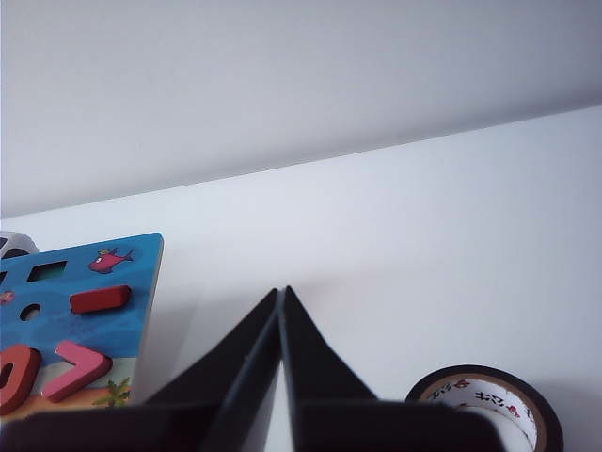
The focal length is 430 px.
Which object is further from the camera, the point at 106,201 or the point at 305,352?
the point at 106,201

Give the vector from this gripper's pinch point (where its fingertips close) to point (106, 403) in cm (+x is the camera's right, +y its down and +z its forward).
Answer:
(-9.5, 6.7, 8.5)

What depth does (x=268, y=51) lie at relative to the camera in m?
0.508

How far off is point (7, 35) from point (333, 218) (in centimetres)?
43.7

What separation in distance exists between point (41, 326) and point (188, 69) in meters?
0.358

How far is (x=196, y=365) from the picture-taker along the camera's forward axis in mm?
94

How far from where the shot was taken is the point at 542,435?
0.553ft

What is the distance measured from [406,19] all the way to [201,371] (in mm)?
501

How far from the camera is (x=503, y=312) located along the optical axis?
0.256m

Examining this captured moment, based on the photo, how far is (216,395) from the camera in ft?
0.272

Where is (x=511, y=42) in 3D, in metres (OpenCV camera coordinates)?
(0.239, -0.214, 0.504)

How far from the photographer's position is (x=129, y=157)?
1.888 feet

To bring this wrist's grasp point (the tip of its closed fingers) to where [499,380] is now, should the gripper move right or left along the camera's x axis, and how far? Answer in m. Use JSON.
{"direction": "right", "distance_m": 0.094}

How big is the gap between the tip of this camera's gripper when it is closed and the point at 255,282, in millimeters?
205

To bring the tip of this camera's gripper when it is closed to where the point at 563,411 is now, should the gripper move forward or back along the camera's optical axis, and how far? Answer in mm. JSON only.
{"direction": "forward", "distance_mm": 58}

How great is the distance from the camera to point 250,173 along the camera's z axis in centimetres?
55.8

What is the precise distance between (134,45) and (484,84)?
0.422 metres

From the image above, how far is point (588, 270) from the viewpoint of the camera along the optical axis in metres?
0.270

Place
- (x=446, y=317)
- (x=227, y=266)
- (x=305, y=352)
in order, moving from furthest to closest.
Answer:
1. (x=227, y=266)
2. (x=446, y=317)
3. (x=305, y=352)

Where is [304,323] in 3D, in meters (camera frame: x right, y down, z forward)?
(-0.001, 0.025, 0.111)

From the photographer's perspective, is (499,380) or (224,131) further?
(224,131)

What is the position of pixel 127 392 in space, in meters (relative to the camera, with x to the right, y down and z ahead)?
(-0.094, 0.087, 0.225)

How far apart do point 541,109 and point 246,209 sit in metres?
0.394

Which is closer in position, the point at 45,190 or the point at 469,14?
the point at 469,14

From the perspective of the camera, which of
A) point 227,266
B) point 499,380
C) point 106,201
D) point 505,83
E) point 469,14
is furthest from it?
point 106,201

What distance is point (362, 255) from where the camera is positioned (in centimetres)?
33.9

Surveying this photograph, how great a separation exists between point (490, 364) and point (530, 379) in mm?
20
